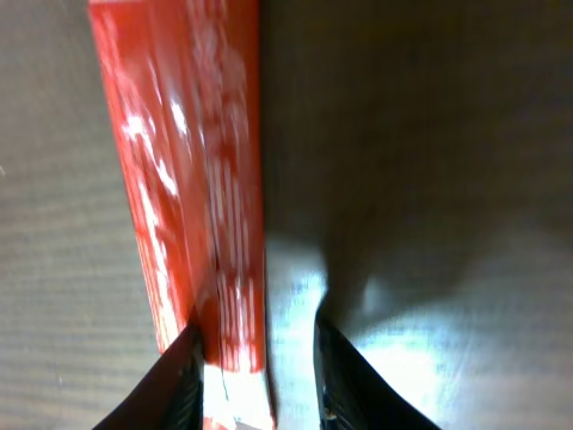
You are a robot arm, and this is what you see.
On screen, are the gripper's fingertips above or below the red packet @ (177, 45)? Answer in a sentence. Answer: The gripper's fingertips appear below the red packet @ (177, 45) in the image.
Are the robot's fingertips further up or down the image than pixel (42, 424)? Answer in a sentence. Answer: The robot's fingertips are further up in the image.
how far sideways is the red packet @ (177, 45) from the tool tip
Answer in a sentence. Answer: The horizontal offset in the image from the tool tip to the red packet @ (177, 45) is 13 millimetres to the left.
